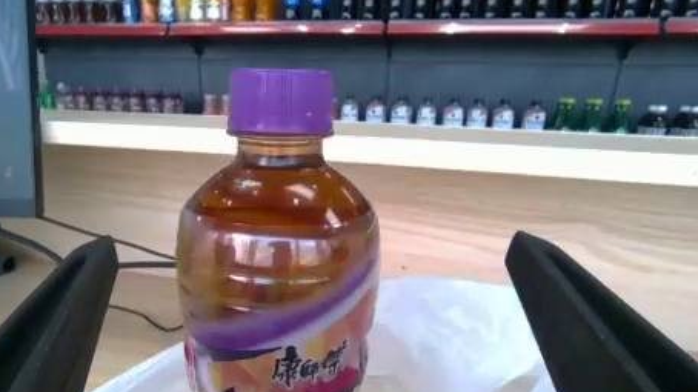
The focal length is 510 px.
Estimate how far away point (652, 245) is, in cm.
41.5
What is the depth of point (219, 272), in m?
0.127
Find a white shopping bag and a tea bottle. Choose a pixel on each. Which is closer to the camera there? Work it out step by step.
White shopping bag: at (483, 377), depth ≈ 20.1 cm
Tea bottle: at (280, 302), depth ≈ 12.2 cm
Depths: 12.2 < 20.1
Answer: tea bottle
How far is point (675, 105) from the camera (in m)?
1.653
